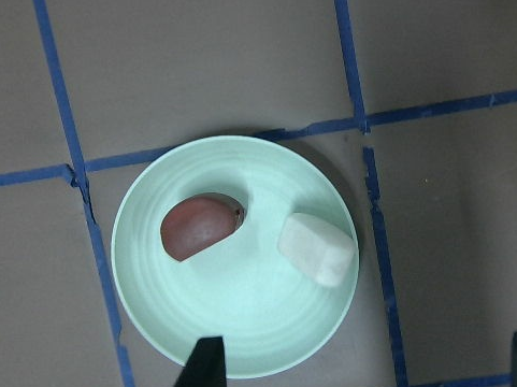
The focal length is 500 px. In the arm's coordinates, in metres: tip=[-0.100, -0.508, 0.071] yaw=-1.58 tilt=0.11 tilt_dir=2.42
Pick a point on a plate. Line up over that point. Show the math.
Plate: at (239, 292)
Going straight down, the gripper lands at: (365, 178)
Error right in the picture ≈ -0.109 m
Error up in the picture ≈ -0.096 m
Picture right, in the arm's axes = (cos(yaw), sin(yaw)) = (cos(-1.58), sin(-1.58)) = (-0.009, -1.000)
Picture up, in the arm's axes = (-sin(yaw), cos(yaw)) = (1.000, -0.009)
Move = error right × picture right + error up × picture up = -0.109 × (-0.009, -1.000) + (-0.096) × (1.000, -0.009) = (-0.095, 0.110) m
Target = tip + move = (-0.100, -0.508) + (-0.095, 0.110) = (-0.195, -0.398) m
Distance to move = √((-0.095)² + 0.110²) = 0.145 m
Lined up already (within 0.02 m)? 0.145 ≥ 0.02, so no
